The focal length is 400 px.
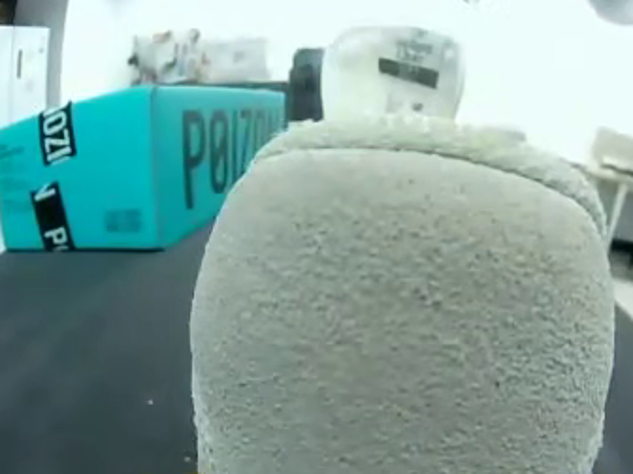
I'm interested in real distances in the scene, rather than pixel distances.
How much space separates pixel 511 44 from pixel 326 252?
10.994 ft

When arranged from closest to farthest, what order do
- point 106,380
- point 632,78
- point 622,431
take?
1. point 622,431
2. point 106,380
3. point 632,78

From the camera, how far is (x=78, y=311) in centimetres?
25.7

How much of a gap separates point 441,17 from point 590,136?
1.568 meters

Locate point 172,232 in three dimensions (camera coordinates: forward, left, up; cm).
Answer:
(38.2, 14.4, 1.0)

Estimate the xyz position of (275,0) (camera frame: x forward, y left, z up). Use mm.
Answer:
(2826, 398, 1944)

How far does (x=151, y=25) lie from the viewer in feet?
9.913

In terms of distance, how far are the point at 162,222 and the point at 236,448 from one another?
345 millimetres

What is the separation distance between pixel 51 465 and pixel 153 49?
3717 mm

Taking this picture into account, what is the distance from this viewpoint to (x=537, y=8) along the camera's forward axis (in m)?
2.480

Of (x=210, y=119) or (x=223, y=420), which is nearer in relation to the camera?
(x=223, y=420)

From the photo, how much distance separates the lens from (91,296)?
280mm

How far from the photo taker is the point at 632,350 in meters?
0.202

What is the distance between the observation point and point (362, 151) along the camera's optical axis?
57 millimetres

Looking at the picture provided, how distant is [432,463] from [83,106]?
1.366ft

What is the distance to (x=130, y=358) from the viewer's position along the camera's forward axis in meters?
0.203

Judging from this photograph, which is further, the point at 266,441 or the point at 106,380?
the point at 106,380

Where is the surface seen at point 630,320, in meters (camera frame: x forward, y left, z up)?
(0.245, -0.253, -0.056)

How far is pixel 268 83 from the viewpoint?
2.673 metres

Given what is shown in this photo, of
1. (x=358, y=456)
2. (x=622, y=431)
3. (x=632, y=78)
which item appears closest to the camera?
(x=358, y=456)

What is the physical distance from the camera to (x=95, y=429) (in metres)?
0.148

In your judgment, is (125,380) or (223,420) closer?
(223,420)

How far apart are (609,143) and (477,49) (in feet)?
4.617
